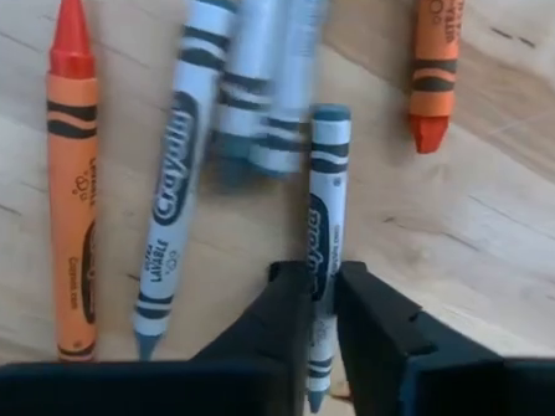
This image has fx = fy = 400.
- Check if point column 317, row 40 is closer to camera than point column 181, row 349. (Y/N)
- Y.
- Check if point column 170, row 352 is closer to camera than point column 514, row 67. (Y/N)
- N.
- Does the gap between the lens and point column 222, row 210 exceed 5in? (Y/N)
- N.
